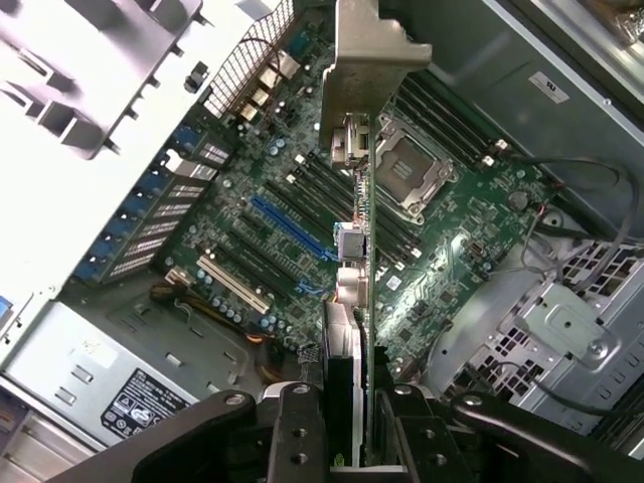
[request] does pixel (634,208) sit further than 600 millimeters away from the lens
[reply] No.
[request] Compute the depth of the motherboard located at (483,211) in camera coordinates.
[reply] ~408 millimeters.
